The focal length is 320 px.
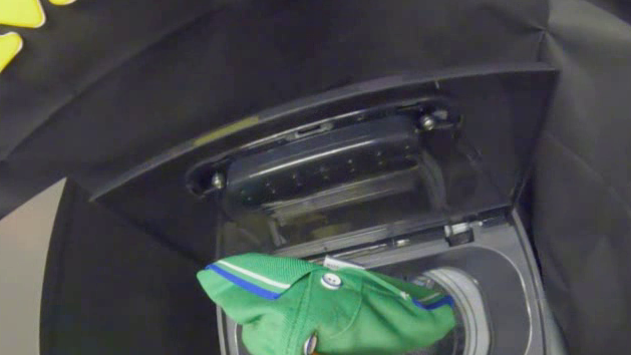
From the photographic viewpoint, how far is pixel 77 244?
9.27 inches

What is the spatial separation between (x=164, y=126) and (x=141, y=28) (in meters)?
0.25

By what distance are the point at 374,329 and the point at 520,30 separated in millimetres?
639

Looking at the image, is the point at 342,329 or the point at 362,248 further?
the point at 362,248

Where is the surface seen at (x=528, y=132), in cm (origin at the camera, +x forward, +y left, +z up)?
(21.8, -17.1, 5.0)

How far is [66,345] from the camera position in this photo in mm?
167

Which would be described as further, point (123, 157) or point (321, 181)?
point (123, 157)

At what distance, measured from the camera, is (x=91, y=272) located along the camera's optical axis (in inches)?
9.38

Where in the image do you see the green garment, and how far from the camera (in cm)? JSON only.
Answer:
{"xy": [331, 311], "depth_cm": 13.7}

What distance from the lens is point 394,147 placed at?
0.20 m

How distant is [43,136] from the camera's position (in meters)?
0.47

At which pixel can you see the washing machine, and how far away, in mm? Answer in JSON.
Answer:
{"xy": [520, 308], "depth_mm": 273}

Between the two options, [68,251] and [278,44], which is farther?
[278,44]

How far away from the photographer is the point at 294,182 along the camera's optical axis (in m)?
0.22

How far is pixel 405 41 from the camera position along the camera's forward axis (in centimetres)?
51.7

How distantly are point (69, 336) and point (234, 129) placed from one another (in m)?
0.23

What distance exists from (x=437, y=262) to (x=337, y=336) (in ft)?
0.89

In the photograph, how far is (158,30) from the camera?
415 mm

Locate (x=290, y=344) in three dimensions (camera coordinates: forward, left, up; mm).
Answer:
(123, 10, -83)
